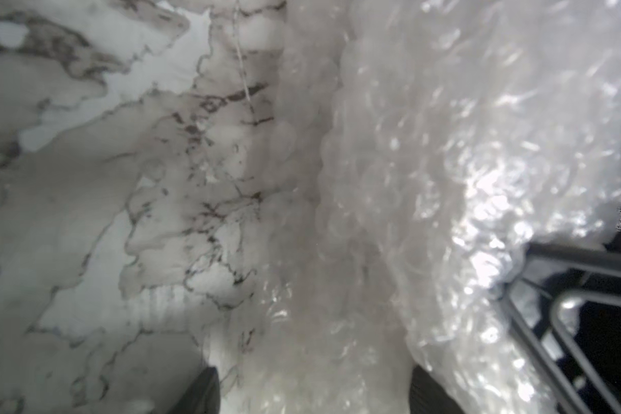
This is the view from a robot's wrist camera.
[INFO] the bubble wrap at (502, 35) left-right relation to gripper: right
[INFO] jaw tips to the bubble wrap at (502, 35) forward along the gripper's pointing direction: 0.2 inches
